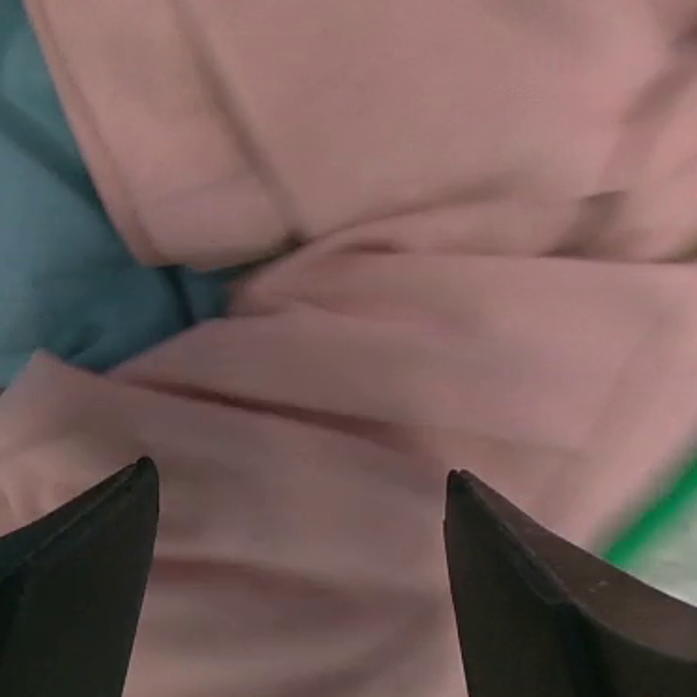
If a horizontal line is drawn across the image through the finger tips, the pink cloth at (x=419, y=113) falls above it.
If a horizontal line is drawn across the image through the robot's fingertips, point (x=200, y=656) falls below it.
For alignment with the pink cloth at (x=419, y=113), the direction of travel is right.
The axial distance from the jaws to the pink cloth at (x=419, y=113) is 0.063 m.
